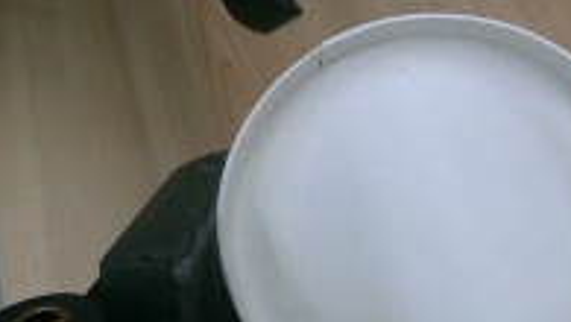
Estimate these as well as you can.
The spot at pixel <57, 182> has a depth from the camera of 32.0 cm.
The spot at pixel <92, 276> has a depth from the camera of 29.1 cm.
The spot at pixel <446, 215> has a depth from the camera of 7.8 cm.
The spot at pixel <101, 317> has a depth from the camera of 7.1 cm.
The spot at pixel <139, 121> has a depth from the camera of 32.6 cm.
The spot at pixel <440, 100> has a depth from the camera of 8.3 cm.
